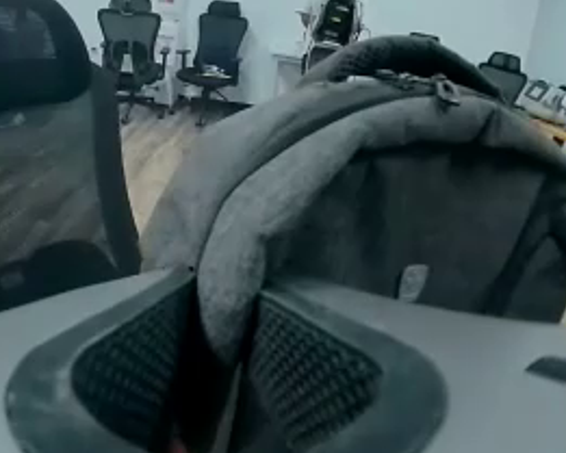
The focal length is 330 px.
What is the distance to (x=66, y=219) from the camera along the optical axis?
0.47 meters

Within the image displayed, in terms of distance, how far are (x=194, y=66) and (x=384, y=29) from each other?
82.88 inches

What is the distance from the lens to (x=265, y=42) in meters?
3.03

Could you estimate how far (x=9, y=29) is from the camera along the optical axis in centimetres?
26.4

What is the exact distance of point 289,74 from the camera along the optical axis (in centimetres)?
301.1

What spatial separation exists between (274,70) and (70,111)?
9.575 ft

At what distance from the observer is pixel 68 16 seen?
0.32 meters

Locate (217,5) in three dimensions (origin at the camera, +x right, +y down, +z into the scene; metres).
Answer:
(-0.601, -2.191, 2.722)

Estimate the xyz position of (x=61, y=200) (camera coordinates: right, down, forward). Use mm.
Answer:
(-344, -21, 453)

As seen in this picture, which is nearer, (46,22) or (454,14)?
(46,22)

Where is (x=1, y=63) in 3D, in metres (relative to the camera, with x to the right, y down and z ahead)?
(-0.349, -0.177, 0.277)

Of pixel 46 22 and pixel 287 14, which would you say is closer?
pixel 46 22

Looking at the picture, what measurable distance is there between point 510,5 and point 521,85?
111.7cm

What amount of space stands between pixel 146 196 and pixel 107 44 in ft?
4.87

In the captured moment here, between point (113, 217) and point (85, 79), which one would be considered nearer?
point (85, 79)

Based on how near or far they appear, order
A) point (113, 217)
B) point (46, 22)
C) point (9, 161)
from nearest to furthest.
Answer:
point (46, 22) < point (9, 161) < point (113, 217)

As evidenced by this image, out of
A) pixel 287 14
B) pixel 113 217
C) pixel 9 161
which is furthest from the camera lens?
pixel 287 14

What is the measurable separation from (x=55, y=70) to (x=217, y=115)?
303.5cm

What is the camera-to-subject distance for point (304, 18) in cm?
215.6

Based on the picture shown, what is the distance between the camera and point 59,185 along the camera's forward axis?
1.457 feet

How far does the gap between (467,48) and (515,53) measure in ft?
2.24

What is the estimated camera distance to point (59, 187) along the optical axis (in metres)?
0.45

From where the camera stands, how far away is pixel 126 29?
2055 millimetres
